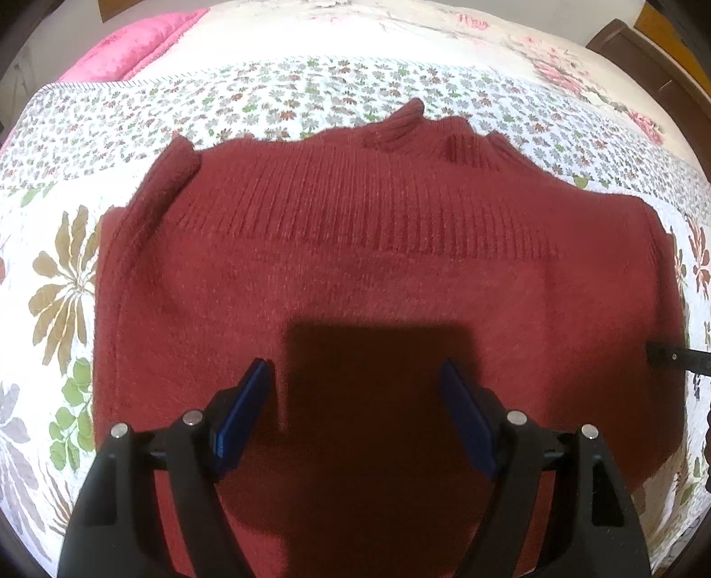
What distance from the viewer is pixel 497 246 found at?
0.14 meters

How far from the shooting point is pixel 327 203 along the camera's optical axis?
14.0 cm

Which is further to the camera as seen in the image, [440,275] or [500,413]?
[440,275]

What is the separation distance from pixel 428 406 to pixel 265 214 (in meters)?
0.12

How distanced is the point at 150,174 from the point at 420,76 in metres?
0.28

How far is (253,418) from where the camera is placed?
0.296 ft

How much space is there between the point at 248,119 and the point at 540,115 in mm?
296

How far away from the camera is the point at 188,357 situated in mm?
116

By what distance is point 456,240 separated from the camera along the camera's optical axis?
0.14 m

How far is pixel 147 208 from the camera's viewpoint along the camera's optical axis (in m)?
0.12

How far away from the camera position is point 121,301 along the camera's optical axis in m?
0.11

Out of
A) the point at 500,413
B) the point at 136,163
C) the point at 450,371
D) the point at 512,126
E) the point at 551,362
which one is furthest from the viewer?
the point at 512,126

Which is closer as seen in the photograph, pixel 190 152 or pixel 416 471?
pixel 416 471

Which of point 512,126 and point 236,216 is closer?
point 236,216

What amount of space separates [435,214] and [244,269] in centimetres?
10.3

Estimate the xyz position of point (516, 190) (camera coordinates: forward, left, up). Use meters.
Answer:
(0.161, -0.111, 0.069)

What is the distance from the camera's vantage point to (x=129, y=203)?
110 millimetres

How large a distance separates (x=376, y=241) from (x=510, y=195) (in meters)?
0.10

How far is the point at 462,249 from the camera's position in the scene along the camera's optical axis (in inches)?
5.48

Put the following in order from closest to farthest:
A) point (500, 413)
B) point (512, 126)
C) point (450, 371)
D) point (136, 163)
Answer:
1. point (500, 413)
2. point (450, 371)
3. point (136, 163)
4. point (512, 126)

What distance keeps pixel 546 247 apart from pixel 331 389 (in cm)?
15.3

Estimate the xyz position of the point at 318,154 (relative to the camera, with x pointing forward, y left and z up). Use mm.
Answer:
(151, 22, 81)

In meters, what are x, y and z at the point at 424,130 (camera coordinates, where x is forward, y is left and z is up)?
(0.187, -0.054, 0.124)
